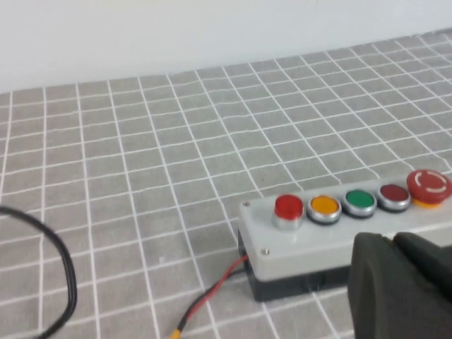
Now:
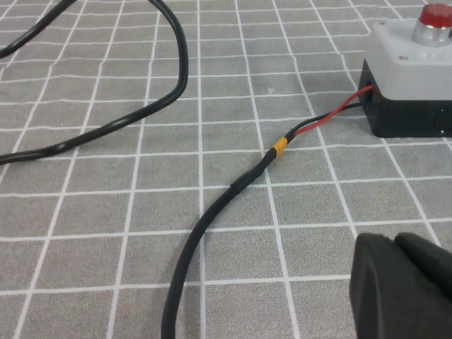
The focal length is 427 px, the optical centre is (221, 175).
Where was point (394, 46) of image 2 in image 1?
[257, 235]
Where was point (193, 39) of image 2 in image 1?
[82, 200]
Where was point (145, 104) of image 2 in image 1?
[40, 304]
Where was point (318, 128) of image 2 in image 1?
[207, 302]
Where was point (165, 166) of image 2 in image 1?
out of view
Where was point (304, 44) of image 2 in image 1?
[187, 190]
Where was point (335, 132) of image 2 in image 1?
[223, 303]
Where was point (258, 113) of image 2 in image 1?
[152, 291]
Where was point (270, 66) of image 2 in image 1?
[159, 225]
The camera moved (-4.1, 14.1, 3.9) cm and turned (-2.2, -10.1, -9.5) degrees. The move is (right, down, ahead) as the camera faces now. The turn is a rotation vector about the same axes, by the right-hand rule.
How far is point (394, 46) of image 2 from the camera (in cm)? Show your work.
Same point in image 1: (257, 235)
Lens distortion: small
With the camera's turn undone = (257, 235) rotated by (2.2, 10.1, 9.5) degrees = (325, 231)
Disparity in y = 231 - 46 = 185 px
Pixels from centre = 231 - 175 = 56 px
Depth = (focal length · move down - pixels from centre · move ahead) / disparity = (427 · 14.1 - 56 · 3.9) / 185 = (6020.7 - 218.4) / 185 = 5802.3 / 185 = 31.4 cm
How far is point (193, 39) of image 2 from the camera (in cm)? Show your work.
Same point in image 1: (82, 200)
Lens distortion: small
With the camera's turn undone = (82, 200) rotated by (2.2, 10.1, 9.5) degrees = (160, 167)
Disparity in y = 167 - 39 = 128 px
Pixels from centre = 167 - 175 = -8 px
Depth = (focal length · move down - pixels from centre · move ahead) / disparity = (427 · 14.1 - (-8) · 3.9) / 128 = (6020.7 - (-31.2)) / 128 = 6051.9 / 128 = 47.3 cm
